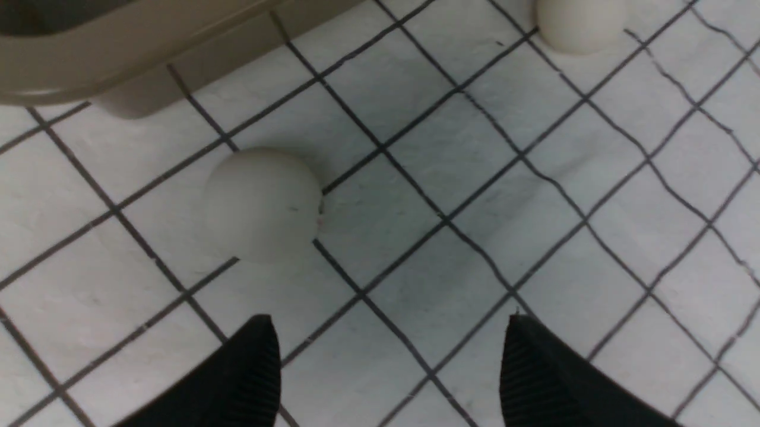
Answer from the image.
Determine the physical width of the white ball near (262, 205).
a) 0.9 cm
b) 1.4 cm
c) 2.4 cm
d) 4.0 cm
d
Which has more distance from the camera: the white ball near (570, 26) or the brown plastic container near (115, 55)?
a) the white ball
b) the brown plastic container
a
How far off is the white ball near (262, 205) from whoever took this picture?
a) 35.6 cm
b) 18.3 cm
b
